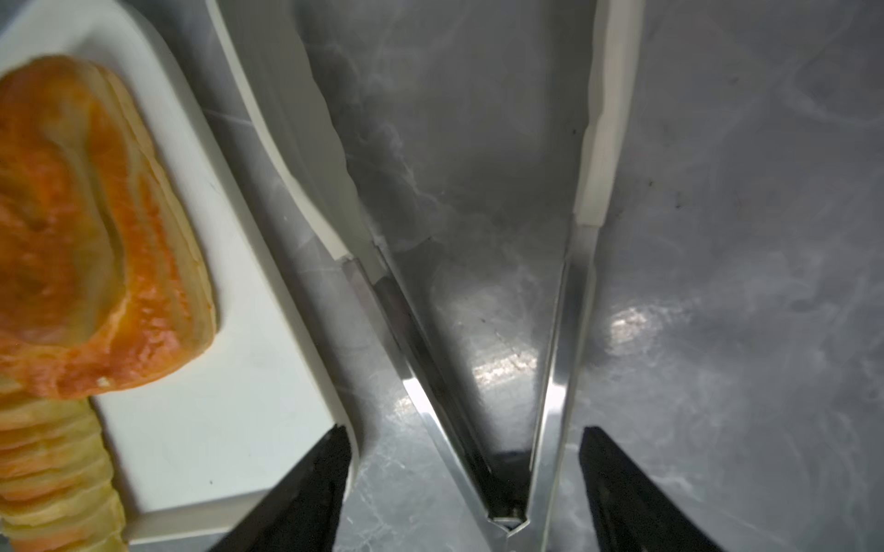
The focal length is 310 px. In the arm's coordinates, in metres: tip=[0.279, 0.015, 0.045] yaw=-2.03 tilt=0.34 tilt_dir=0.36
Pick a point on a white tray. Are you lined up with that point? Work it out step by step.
White tray: pixel (210, 432)
Where the gripper would land: (480, 379)
Offset right in the image: about -0.144 m
Offset up in the image: about -0.047 m
Image right, in the arm's axes = (cos(yaw), sin(yaw)) = (cos(-2.03), sin(-2.03)) = (-0.443, -0.896)
Image up, in the arm's axes = (-sin(yaw), cos(yaw)) = (0.896, -0.443)
Move = offset right * image right + offset up * image up = -0.144 * (-0.443, -0.896) + (-0.047) * (0.896, -0.443) = (0.022, 0.150) m
New position = tip + move = (0.279, 0.015) + (0.022, 0.150) = (0.301, 0.165) m
Length of the move = sqrt(0.022^2 + 0.150^2) = 0.152 m
Lined up (within 0.02 m)? 0.152 >= 0.02, so no
